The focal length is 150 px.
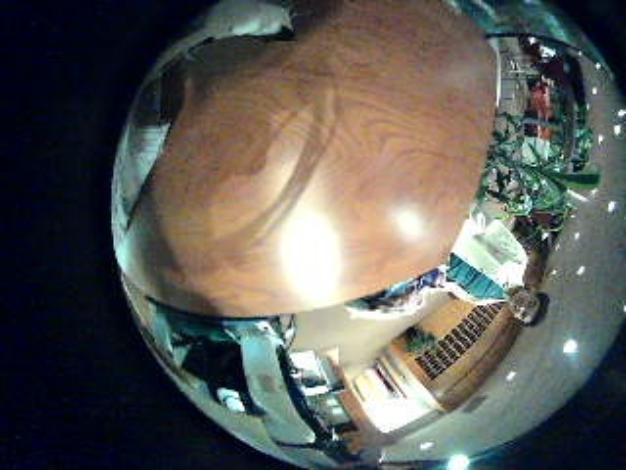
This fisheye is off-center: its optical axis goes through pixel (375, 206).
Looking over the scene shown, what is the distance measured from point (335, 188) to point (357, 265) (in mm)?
124

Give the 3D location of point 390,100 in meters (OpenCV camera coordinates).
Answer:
(0.016, -0.114, 0.136)

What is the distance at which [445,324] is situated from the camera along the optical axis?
11.209 feet

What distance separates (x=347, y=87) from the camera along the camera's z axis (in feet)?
0.37

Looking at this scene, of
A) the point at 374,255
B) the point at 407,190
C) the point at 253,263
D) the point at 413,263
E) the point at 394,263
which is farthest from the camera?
the point at 413,263

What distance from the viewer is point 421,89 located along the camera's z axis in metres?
0.14

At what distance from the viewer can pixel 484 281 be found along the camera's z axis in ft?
1.99

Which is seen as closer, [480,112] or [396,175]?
[396,175]

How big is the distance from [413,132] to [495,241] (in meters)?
0.77

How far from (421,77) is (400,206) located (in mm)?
173

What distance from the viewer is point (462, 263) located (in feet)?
2.19

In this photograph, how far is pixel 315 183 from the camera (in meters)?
0.14

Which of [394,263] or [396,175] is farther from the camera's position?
[394,263]

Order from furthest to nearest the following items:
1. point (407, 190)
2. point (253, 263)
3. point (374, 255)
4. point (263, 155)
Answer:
1. point (374, 255)
2. point (407, 190)
3. point (253, 263)
4. point (263, 155)

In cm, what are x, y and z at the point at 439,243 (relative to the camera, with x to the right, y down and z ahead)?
(14.5, 8.4, 31.2)

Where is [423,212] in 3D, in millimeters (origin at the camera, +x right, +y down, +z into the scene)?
(80, 9, 236)

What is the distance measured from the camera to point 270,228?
13.1 centimetres

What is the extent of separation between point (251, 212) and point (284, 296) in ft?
0.45

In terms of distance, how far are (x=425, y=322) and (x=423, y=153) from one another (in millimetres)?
5135

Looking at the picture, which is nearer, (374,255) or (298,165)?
(298,165)

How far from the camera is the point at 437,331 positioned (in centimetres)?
326.8

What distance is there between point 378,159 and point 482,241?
2.538ft

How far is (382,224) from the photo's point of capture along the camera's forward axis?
0.20 m
